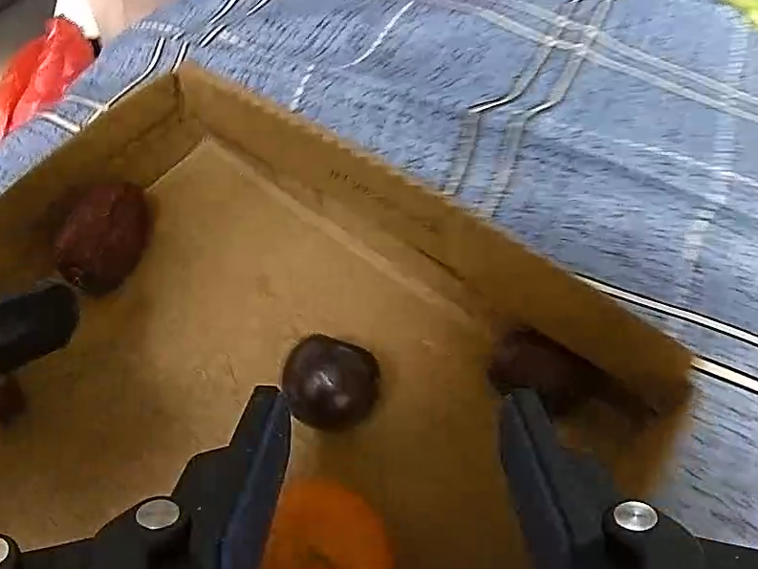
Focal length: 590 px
**What depth does the camera see the open cardboard box at, in mm? Answer in JSON.**
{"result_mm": 169}

**the dark round fruit how wide
Report lengths in mm. Answer in JSON.**
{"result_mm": 27}

